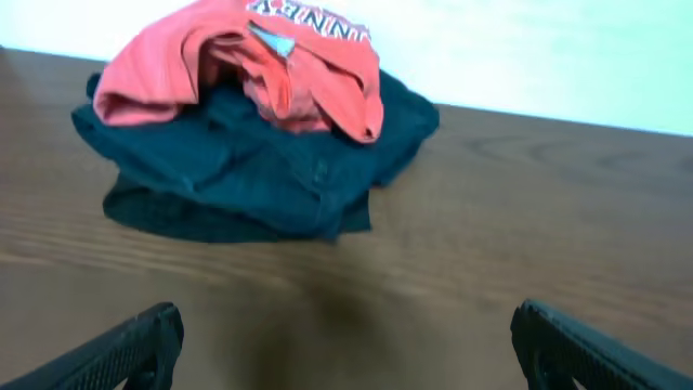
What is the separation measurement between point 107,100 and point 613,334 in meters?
0.481

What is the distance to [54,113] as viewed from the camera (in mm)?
444

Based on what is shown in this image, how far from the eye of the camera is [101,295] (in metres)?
0.289

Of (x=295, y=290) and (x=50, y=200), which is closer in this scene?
(x=295, y=290)

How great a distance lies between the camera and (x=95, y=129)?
28.8 centimetres

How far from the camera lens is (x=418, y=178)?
438 millimetres

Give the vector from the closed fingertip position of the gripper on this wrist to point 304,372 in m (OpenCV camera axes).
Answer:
(-0.033, 0.101, 0.172)

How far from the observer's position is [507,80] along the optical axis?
536 mm

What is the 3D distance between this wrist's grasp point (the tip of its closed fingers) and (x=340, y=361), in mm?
206

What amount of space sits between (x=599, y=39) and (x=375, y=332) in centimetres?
50.6

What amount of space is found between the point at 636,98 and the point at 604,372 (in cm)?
65.9

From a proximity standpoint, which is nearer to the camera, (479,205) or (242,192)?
(242,192)

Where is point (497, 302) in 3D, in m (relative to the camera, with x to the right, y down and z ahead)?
(0.139, 0.101, 0.329)

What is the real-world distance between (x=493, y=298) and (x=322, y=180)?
0.201 meters

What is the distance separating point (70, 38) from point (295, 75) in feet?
1.575

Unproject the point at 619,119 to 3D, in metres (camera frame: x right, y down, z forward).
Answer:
(0.448, -0.126, 0.577)

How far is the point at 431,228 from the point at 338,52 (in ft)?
0.675

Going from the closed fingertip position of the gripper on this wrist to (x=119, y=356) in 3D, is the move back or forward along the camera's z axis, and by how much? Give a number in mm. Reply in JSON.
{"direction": "back", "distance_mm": 25}

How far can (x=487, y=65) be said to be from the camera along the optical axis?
1.707 feet

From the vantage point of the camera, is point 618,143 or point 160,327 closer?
point 160,327

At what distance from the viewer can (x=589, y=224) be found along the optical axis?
41.7cm

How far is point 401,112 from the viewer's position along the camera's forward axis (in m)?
0.354

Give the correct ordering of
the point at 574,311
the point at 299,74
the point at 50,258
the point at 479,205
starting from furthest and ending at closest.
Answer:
the point at 479,205 → the point at 574,311 → the point at 50,258 → the point at 299,74

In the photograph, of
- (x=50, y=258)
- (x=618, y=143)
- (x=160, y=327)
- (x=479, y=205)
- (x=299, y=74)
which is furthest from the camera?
(x=618, y=143)

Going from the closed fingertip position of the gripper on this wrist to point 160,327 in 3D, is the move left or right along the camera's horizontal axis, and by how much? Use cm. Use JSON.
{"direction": "left", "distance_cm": 4.5}

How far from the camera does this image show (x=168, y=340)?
8.8 centimetres

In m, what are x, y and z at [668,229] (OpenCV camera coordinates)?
(0.394, 0.041, 0.430)
